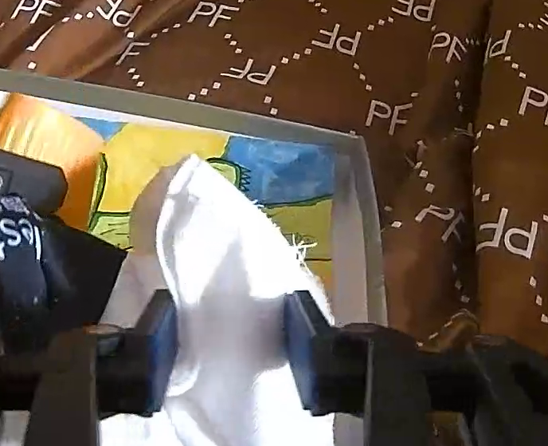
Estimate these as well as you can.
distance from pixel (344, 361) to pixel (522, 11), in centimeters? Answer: about 37.6 cm
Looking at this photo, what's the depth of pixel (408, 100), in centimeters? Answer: about 39.9 cm
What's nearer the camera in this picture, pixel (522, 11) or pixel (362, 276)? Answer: pixel (362, 276)
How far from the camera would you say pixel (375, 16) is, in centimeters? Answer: about 43.0 cm
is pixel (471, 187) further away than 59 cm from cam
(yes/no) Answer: no
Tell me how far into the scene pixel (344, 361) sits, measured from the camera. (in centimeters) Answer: about 10.0 cm
